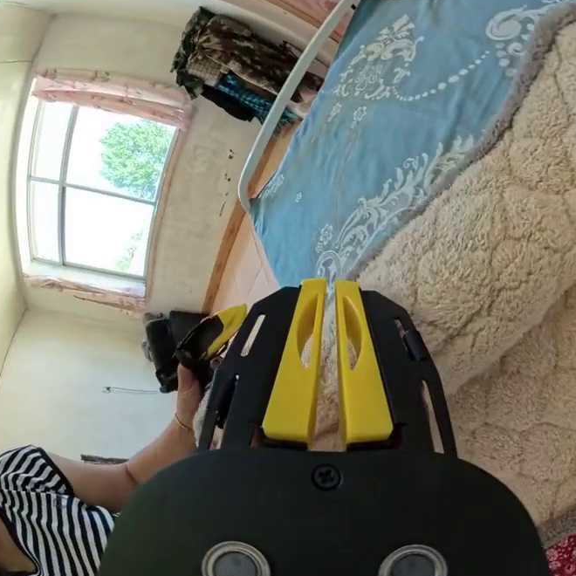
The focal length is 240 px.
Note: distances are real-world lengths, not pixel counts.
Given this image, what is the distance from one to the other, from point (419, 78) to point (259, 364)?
381 mm

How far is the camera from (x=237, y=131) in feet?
6.15

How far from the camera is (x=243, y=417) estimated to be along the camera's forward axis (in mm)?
63

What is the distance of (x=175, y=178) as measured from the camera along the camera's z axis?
202.9 centimetres

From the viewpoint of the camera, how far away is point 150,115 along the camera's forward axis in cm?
157.6

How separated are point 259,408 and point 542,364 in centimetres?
15.5

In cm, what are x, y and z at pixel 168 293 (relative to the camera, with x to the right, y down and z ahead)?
(-140.1, 6.5, 274.4)

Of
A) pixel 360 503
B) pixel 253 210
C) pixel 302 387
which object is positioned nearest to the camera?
pixel 360 503

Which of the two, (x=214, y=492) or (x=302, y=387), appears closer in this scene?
(x=214, y=492)

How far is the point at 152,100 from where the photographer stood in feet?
4.95

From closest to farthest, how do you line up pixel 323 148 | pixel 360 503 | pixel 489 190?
pixel 360 503
pixel 489 190
pixel 323 148

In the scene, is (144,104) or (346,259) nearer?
(346,259)

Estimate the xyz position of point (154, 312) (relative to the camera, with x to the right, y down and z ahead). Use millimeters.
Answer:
(-1652, 299, 2837)

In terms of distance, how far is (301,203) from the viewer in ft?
1.43

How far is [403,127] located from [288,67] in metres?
1.29

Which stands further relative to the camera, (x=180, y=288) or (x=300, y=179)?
(x=180, y=288)

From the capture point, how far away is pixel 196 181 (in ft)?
6.86

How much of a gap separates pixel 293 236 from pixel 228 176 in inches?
79.37

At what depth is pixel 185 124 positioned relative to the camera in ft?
5.62

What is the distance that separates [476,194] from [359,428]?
0.20 metres

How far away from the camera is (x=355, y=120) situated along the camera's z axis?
333 millimetres

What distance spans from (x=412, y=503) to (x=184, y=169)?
245.0cm

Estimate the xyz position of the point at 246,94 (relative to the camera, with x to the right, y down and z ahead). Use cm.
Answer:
(-29.3, -115.0, 121.7)
